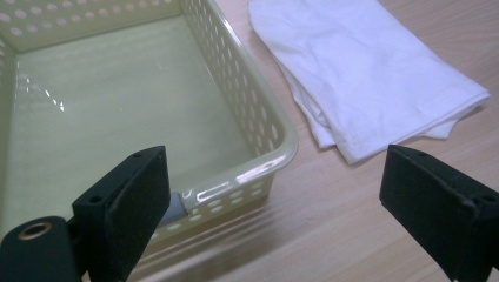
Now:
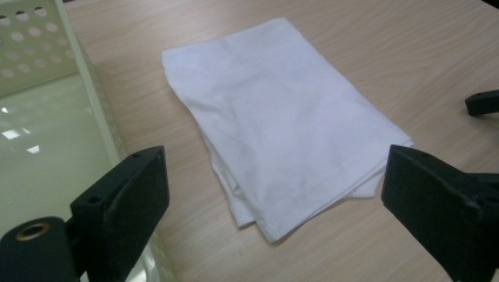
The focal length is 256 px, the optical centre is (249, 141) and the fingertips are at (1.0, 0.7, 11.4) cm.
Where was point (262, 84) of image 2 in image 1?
[339, 37]
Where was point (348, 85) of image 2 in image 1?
[422, 45]
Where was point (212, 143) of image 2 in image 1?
[296, 78]
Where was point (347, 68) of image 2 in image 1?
[420, 32]
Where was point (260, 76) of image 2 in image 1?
[337, 30]
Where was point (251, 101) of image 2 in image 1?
[329, 49]
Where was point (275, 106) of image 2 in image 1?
[352, 55]
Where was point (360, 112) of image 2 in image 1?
[434, 67]
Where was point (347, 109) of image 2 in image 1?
[421, 64]
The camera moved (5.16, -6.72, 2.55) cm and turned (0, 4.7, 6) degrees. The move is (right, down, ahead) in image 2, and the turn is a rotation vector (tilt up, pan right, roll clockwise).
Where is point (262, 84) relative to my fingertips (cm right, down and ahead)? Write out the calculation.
Same point in image 1: (339, 37)
Lens distortion: small
Without the rotation = (339, 37) rotated by (0, -4.7, -6) degrees = (305, 32)
Parallax in y = 32 - 84 = -52 px
Pixels from centre = 32 - 141 = -109 px
Depth = (focal length * move down - pixels from centre * move ahead) / parallax = (256 * (-6.72) - (-109) * 2.55) / (-52) = (-1720.32 - (-277.95)) / (-52) = -1442.37 / (-52) = 27.7 cm
Right of the camera = (x - centre x) * depth / focal length = (262 - 249) * 27.7 / 256 = 1.4 cm
Down from the camera = (y - centre y) * depth / focal length = (84 - 141) * 27.7 / 256 = -6.2 cm
Offset = (right, down, depth) - fingertips = (1.4, -6.2, 27.7) - (1.0, 0.7, 11.4) = (0.4, -6.9, 16.3) cm
Between the fingers? no
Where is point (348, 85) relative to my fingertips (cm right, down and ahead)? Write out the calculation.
Same point in image 1: (422, 45)
Lens distortion: small
Without the rotation = (422, 45) rotated by (0, -4.7, -6) degrees = (383, 34)
Parallax in y = 34 - 85 = -51 px
Pixels from centre = 34 - 141 = -107 px
Depth = (focal length * move down - pixels from centre * move ahead) / parallax = (256 * (-6.72) - (-107) * 2.55) / (-51) = (-1720.32 - (-272.85)) / (-51) = -1447.47 / (-51) = 28.4 cm
Right of the camera = (x - centre x) * depth / focal length = (348 - 249) * 28.4 / 256 = 11.0 cm
Down from the camera = (y - centre y) * depth / focal length = (85 - 141) * 28.4 / 256 = -6.2 cm
Offset = (right, down, depth) - fingertips = (11.0, -6.2, 28.4) - (1.0, 0.7, 11.4) = (10.0, -6.9, 17.0) cm
Between the fingers? no
